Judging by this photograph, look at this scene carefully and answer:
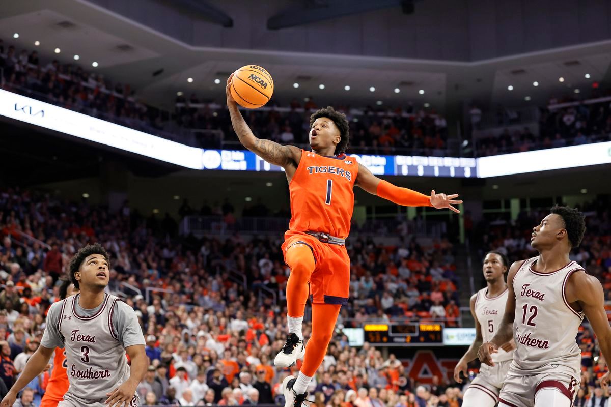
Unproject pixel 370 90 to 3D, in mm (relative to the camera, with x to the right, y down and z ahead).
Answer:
(2867, -4980, 32156)

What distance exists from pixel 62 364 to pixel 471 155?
24.4m

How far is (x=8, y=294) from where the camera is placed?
14375 mm

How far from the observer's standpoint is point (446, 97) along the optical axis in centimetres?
3316

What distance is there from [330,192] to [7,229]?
14.9 meters

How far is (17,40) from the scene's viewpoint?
25.3m

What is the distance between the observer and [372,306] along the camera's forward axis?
2419 centimetres

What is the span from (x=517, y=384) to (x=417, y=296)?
63.5 ft

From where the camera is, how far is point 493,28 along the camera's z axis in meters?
29.3

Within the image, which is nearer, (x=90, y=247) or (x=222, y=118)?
(x=90, y=247)

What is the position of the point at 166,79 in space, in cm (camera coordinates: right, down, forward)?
(-566, -508, 2969)

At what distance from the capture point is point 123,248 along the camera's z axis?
2377 cm

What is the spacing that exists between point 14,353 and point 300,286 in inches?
327

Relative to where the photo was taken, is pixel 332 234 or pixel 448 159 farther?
pixel 448 159

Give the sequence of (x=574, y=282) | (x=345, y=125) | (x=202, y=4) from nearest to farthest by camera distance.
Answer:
(x=574, y=282) < (x=345, y=125) < (x=202, y=4)

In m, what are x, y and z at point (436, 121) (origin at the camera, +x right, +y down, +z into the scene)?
(5.65, -3.52, 31.38)

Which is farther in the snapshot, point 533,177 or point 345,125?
point 533,177

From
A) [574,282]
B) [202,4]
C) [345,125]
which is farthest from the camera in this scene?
[202,4]

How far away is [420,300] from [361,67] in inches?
395

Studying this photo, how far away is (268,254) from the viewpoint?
27.3 metres

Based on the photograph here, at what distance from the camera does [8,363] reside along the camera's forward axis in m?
11.5

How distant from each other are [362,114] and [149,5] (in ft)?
32.6

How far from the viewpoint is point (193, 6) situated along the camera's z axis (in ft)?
82.9
